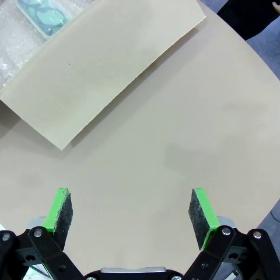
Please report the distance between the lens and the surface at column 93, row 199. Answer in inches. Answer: 13.4
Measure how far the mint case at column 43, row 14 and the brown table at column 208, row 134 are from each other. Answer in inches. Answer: 14.6
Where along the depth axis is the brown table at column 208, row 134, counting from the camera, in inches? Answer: 13.6
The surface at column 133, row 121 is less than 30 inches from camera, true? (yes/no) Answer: Yes.
